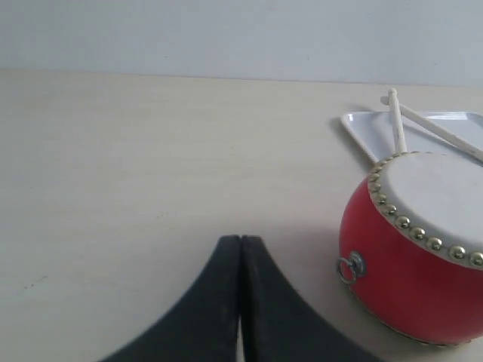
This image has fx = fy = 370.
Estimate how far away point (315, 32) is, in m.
0.642
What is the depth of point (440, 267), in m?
0.235
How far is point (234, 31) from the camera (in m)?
0.625
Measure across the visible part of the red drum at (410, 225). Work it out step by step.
True span ~ 13.8 cm
Edge pixels: (410, 154), (410, 336)
Span in pixels = 336 - 154 = 182 px
